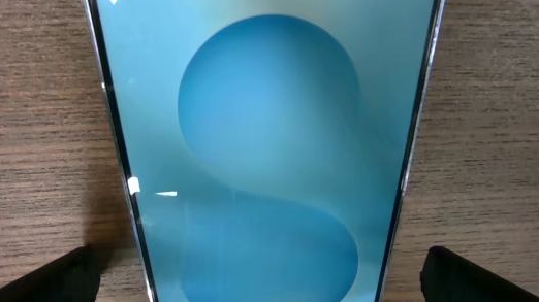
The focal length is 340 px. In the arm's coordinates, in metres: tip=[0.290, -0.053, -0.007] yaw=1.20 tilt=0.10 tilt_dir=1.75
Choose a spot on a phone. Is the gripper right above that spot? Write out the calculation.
Phone: pixel (265, 53)
Spot straight below the gripper: (259, 258)
Gap right in the picture ≈ 0.001 m
Gap up in the picture ≈ 0.058 m
Picture right, in the arm's axes = (cos(yaw), sin(yaw)) = (cos(1.20), sin(1.20)) = (0.362, 0.932)
Picture up, in the arm's axes = (-sin(yaw), cos(yaw)) = (-0.932, 0.362)
Move = gap right × picture right + gap up × picture up = 0.001 × (0.362, 0.932) + 0.058 × (-0.932, 0.362) = (-0.054, 0.022) m
New position = tip + move = (0.290, -0.053) + (-0.054, 0.022) = (0.236, -0.031) m
Distance to move = √((-0.054)² + 0.022²) = 0.058 m
Lined up (within 0.02 m)? 0.058 ≥ 0.02, so no
